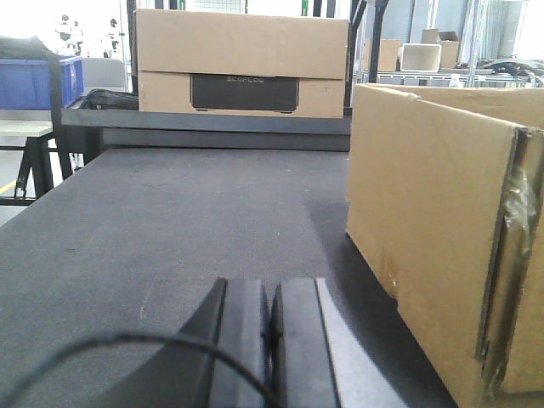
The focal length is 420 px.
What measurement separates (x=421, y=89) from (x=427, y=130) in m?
0.205

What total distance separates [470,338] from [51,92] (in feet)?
4.183

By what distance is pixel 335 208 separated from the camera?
636 millimetres

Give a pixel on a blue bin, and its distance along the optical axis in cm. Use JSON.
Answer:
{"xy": [34, 81], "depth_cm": 125.0}

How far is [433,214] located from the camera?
0.308 m

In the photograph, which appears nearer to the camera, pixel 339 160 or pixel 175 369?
pixel 175 369

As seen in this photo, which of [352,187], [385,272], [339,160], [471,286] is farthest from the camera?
[339,160]

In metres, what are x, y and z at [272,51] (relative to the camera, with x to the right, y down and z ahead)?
(0.024, -0.288, 0.906)

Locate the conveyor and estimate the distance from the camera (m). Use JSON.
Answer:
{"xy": [171, 221], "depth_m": 0.570}

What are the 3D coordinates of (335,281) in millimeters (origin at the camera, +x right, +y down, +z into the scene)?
(77, 101, 435)

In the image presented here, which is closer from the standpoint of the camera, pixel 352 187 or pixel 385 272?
pixel 385 272

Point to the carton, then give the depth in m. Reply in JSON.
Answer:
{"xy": [433, 221], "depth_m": 0.307}

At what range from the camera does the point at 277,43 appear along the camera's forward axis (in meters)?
0.905

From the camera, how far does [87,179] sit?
2.409 feet

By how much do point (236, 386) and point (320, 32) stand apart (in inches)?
36.46

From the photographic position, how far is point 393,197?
382 millimetres

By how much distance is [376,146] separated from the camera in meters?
0.419

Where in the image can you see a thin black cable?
(129, 337)

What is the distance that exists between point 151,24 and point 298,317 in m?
0.898

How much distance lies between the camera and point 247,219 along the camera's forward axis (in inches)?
23.04

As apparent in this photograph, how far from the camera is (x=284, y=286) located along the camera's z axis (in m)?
0.095
